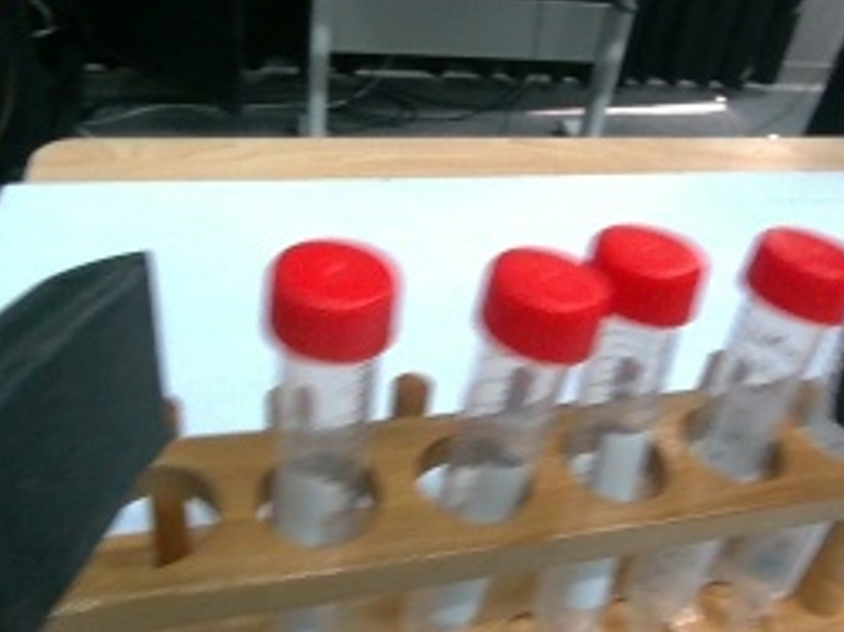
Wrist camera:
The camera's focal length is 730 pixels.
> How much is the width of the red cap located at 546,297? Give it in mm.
18 millimetres
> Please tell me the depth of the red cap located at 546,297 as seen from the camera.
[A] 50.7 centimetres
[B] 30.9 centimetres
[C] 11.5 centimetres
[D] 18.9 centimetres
[C]
